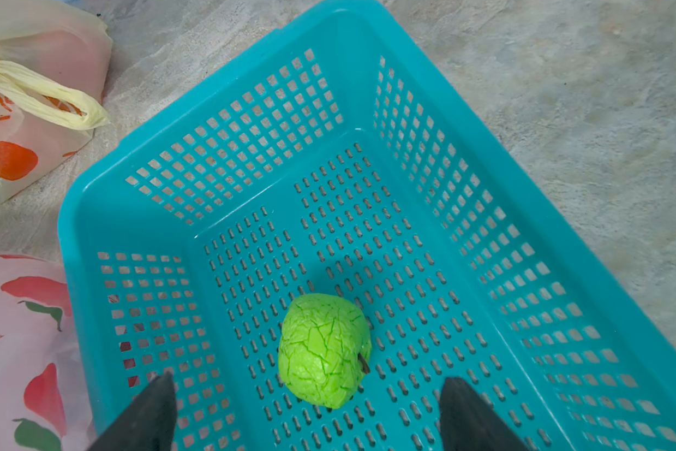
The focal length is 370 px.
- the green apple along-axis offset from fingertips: 100 millimetres.
